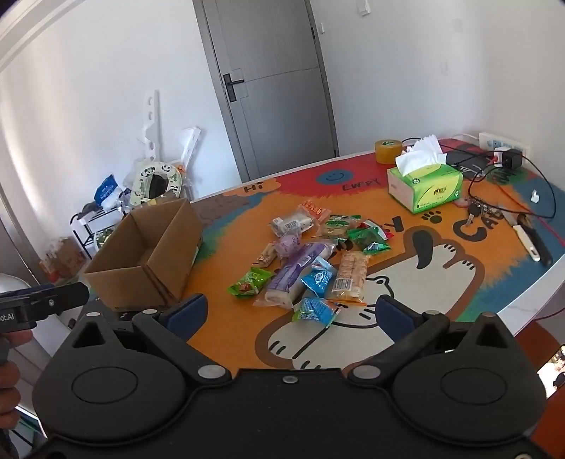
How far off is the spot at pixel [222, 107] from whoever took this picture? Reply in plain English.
The depth is 183.0 centimetres.
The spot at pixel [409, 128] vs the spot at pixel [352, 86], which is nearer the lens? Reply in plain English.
The spot at pixel [409, 128] is the nearer one.
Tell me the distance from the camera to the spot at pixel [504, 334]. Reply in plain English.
Approximately 6.0 centimetres.
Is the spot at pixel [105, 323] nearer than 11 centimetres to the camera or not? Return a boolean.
True
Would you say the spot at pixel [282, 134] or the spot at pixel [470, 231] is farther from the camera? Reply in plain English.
The spot at pixel [282, 134], I'd say.
